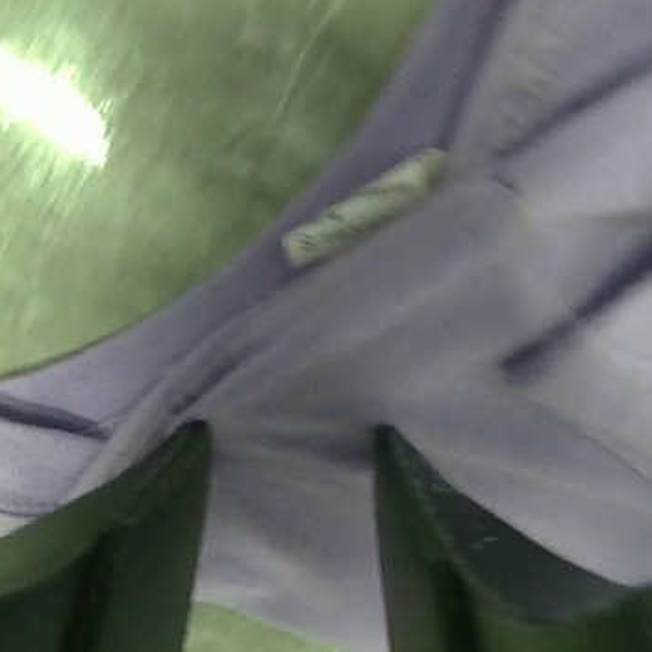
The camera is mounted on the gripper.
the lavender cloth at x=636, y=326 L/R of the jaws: Right
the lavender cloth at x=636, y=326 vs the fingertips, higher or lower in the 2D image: Higher
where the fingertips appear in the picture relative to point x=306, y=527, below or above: Above
